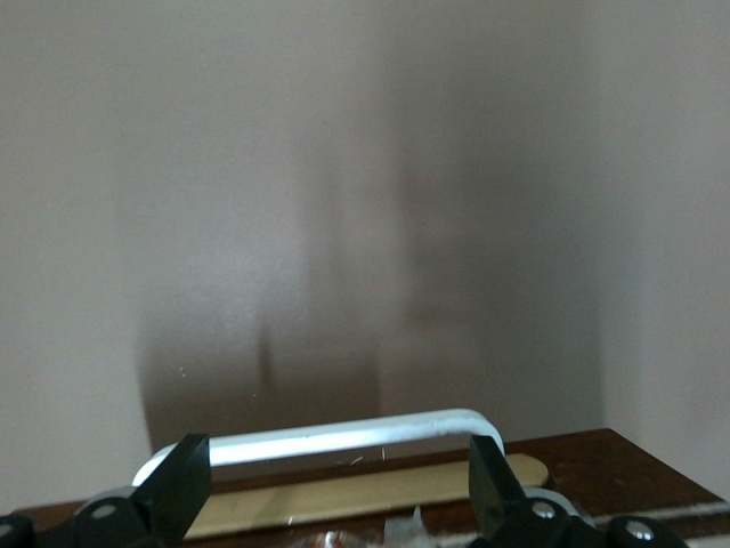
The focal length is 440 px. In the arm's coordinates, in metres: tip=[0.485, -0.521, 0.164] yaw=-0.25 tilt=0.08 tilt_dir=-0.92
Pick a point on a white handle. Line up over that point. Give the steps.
White handle: at (308, 440)
Where the gripper would land: (340, 329)
Error right in the image ≈ -0.015 m
Error up in the image ≈ -0.015 m
Image right, in the arm's axes = (cos(yaw), sin(yaw)) = (cos(-0.25), sin(-0.25)) = (0.969, -0.247)
Image up, in the arm's axes = (-sin(yaw), cos(yaw)) = (0.247, 0.969)
Move = error right × image right + error up × image up = -0.015 × (0.969, -0.247) + (-0.015) × (0.247, 0.969) = (-0.018, -0.011) m
Goal = tip + move = (0.485, -0.521) + (-0.018, -0.011) = (0.467, -0.532) m
Distance to move = √((-0.018)² + (-0.011)²) = 0.021 m
Already lined up (within 0.02 m)? 0.021 ≥ 0.02, so no
